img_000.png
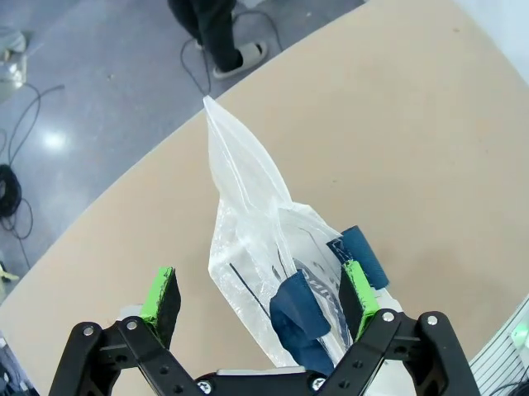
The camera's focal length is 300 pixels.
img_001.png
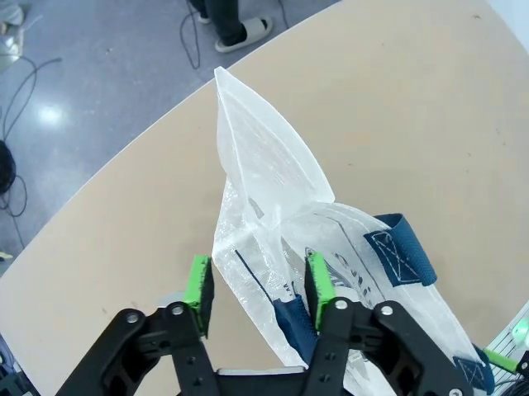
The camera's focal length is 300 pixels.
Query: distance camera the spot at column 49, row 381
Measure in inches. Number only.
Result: 15.5
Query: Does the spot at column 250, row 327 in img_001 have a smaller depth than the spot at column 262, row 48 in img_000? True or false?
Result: True.
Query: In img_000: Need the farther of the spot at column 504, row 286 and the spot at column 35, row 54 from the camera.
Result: spot at column 35, row 54
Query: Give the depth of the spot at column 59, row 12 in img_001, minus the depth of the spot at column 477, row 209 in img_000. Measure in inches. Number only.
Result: 39.5
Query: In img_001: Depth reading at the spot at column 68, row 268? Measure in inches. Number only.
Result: 15.4
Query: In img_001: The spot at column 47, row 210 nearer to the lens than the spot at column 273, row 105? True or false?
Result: False.
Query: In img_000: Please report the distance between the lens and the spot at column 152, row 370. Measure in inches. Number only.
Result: 3.0
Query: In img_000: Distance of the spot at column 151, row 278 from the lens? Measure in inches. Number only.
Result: 16.1
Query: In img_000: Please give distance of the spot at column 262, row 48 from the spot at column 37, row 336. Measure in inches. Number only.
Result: 58.1
